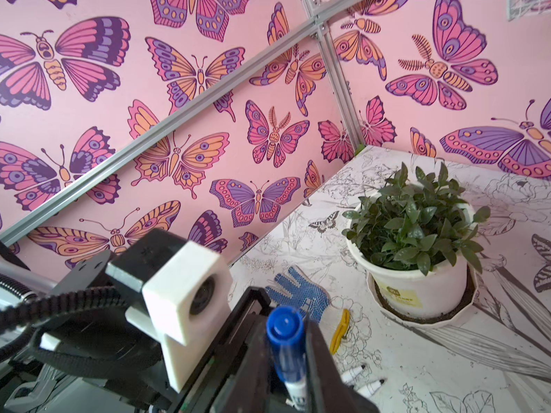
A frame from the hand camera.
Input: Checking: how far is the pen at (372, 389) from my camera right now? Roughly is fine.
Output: 33 cm
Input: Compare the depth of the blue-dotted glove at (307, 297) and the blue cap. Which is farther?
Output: the blue-dotted glove
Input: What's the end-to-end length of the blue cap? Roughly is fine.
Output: 3 cm
